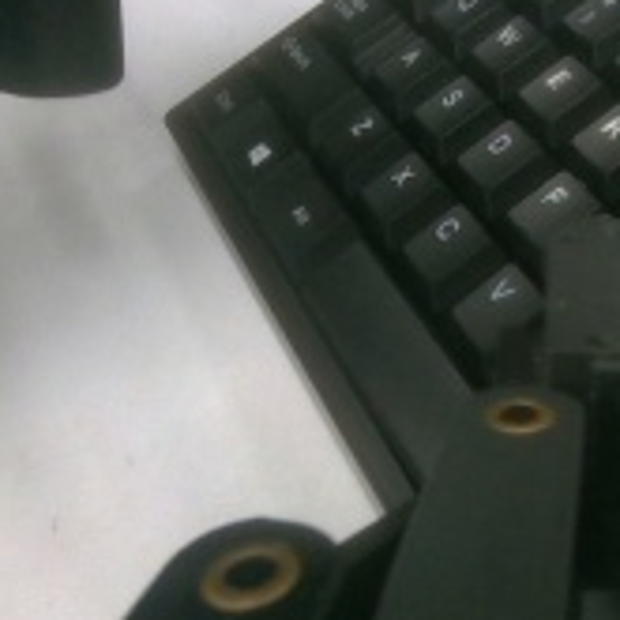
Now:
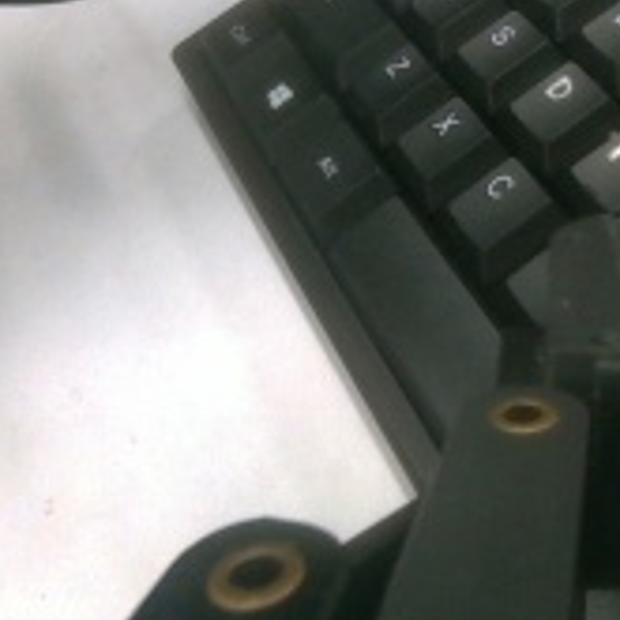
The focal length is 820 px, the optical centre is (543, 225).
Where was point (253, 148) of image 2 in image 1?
[237, 201]
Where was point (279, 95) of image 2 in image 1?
[259, 154]
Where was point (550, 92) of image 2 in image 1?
[491, 146]
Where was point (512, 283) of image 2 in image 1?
[458, 313]
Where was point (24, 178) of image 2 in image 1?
[31, 233]
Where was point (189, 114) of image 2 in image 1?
[181, 172]
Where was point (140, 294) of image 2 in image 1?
[137, 334]
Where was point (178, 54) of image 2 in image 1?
[170, 119]
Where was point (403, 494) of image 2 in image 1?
[368, 500]
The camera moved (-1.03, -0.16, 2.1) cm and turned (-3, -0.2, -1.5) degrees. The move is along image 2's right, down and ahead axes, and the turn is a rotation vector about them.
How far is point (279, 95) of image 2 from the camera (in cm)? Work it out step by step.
Match in image 1: (259, 154)
Lens distortion: small
Without the rotation = (259, 154) rotated by (3, 0.2, 1.5) degrees = (263, 103)
Shift in x = 263 − 279 = -16 px
Pixels from centre = 263 − 543 = -280 px
Depth = (focal length × move right − pixels from centre × move ahead) / shift = (820 × (-1.03) − (-280) × 2.1) / (-16) = (-844.6 − (-588)) / (-16) = -256.6 / (-16) = 16.0 cm
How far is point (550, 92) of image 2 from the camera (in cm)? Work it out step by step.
Match in image 1: (491, 146)
Lens distortion: small
Without the rotation = (491, 146) rotated by (3, 0.2, 1.5) degrees = (496, 101)
Shift in x = 496 − 550 = -54 px
Pixels from centre = 496 − 543 = -47 px
Depth = (focal length × move right − pixels from centre × move ahead) / shift = (820 × (-1.03) − (-47) × 2.1) / (-54) = (-844.6 − (-98.7)) / (-54) = -745.9 / (-54) = 13.8 cm
